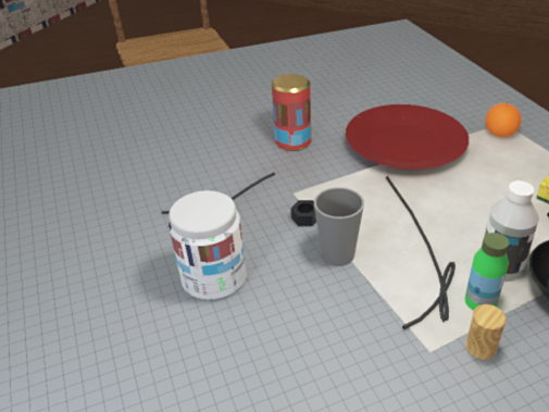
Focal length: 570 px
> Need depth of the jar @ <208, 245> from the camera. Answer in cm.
~68.6 cm
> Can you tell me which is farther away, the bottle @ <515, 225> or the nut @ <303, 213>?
the nut
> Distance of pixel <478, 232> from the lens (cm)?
~81.8 cm
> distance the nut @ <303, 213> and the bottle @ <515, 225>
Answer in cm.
~30.6 cm
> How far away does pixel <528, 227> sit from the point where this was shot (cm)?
~67.8 cm
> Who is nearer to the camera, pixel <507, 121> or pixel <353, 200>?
pixel <353, 200>
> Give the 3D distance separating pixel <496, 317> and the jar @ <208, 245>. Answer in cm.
~34.6 cm
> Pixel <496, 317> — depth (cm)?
~61.9 cm
